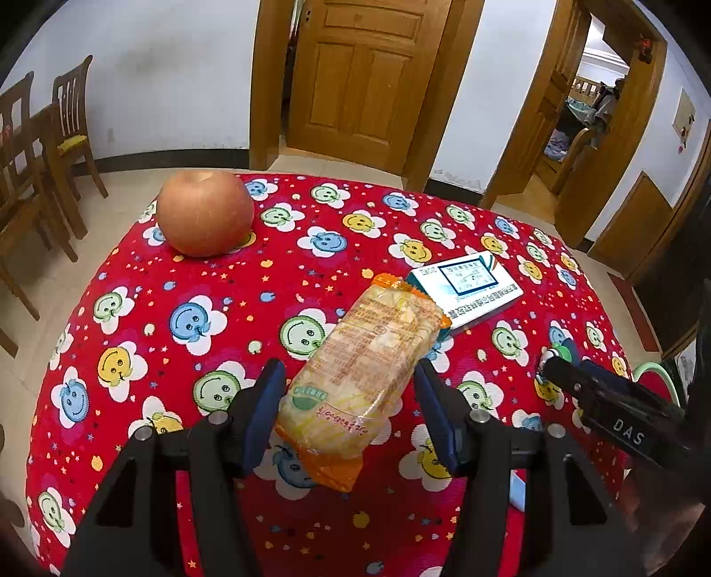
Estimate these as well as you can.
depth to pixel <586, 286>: 0.26 m
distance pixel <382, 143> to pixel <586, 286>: 1.45 m
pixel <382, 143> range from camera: 1.42 m
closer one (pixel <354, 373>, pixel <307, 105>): pixel <354, 373>
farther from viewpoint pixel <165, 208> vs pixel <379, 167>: pixel <379, 167>
